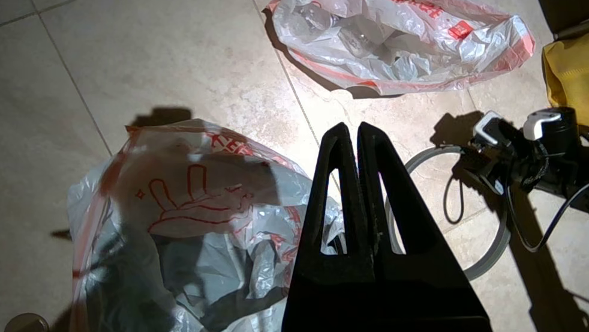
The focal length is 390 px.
Operator: Guess how far the spot at pixel [491, 223] is from the lens. [centimeters] Answer in a sentence.
Robot: Its depth is about 72.8 centimeters.
Operator: Depth estimate for the spot at pixel [383, 52], please. [centimeters] Answer in a sentence.
Robot: The spot at pixel [383, 52] sits about 58.3 centimeters away.
Operator: Tell me by how much the spot at pixel [328, 115] is farther from the camera than the spot at pixel [412, 2]. [centimeters] Tell me briefly.
Robot: Roughly 16.9 centimeters farther from the camera.
Operator: Find the depth of the spot at pixel [75, 86]. [centimeters] Tell me briefly.
Robot: Roughly 62.1 centimeters.
Operator: What's the distance from my viewpoint to the spot at pixel [326, 75]? [centimeters] Tell me briefly.
Robot: 61.9 centimeters.
